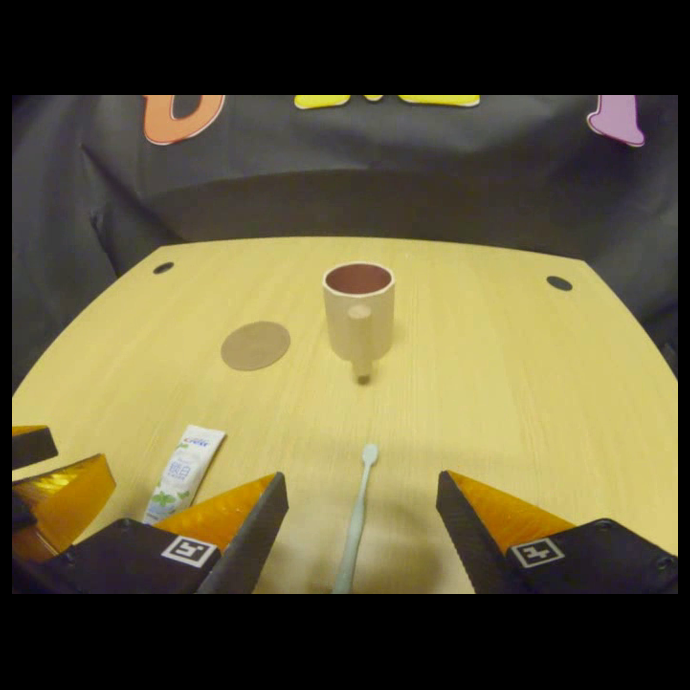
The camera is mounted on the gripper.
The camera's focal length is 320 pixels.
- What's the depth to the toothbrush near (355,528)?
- 20.3 cm
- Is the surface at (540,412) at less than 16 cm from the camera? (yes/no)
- no
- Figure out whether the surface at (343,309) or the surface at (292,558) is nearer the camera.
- the surface at (292,558)
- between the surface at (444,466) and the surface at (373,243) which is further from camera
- the surface at (373,243)
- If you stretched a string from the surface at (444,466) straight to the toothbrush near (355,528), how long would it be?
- 9.9 cm
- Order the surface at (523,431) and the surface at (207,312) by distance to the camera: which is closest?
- the surface at (523,431)
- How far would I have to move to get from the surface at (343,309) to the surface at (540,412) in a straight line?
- 23.4 cm
